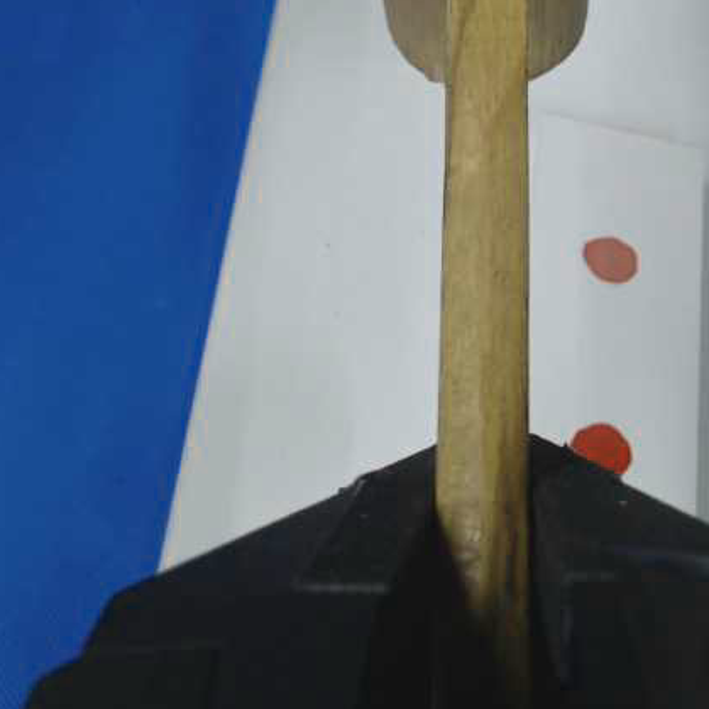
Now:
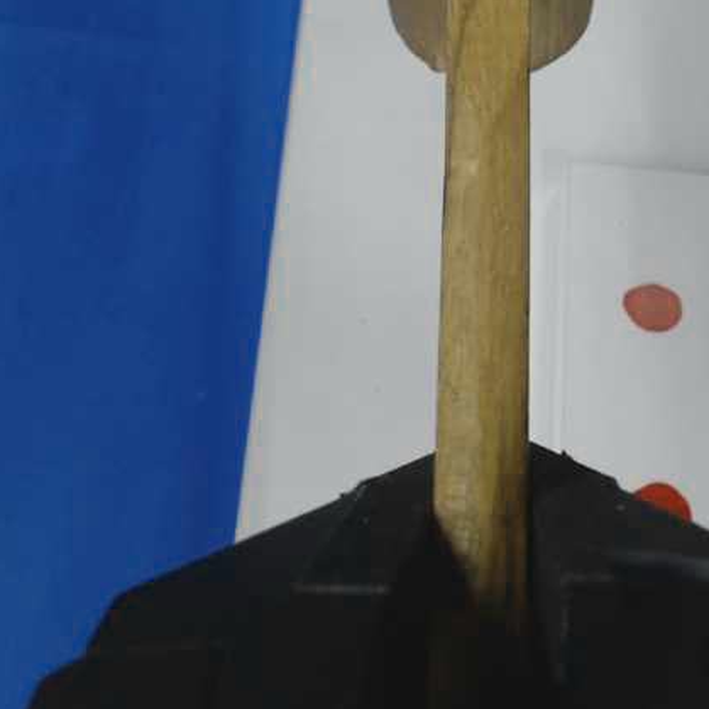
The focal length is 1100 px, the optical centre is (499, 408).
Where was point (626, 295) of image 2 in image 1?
[586, 245]
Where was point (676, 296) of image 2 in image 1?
[633, 252]
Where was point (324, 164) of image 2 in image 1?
[294, 93]
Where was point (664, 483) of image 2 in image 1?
[608, 424]
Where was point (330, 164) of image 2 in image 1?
[301, 94]
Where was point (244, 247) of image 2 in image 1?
[210, 166]
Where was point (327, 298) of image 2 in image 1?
[291, 223]
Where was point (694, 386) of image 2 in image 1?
[645, 337]
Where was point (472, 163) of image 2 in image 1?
moved
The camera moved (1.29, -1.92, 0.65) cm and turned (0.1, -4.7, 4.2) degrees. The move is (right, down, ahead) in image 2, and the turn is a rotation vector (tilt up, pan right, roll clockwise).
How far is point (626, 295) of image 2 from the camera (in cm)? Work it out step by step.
Match in image 1: (586, 245)
Lens distortion: small
Without the rotation = (586, 245) rotated by (-0.1, 4.7, -4.2) degrees = (665, 236)
Shift in y = 236 - 295 = -59 px
Pixels from centre = 236 - 408 = -172 px
Depth = (focal length × move down - pixels from centre × move ahead) / shift = (1100 × (-1.92) - (-172) × 0.65) / (-59) = (-2112 - (-111.8)) / (-59) = -2000.2 / (-59) = 33.9 cm
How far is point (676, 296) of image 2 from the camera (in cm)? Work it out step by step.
Match in image 1: (633, 252)
Lens distortion: small
Without the rotation = (633, 252) rotated by (-0.1, 4.7, -4.2) degrees = (714, 239)
Shift in y = 239 - 296 = -57 px
Pixels from centre = 239 - 408 = -169 px
Depth = (focal length × move down - pixels from centre × move ahead) / shift = (1100 × (-1.92) - (-169) × 0.65) / (-57) = (-2112 - (-109.85)) / (-57) = -2002.15 / (-57) = 35.1 cm
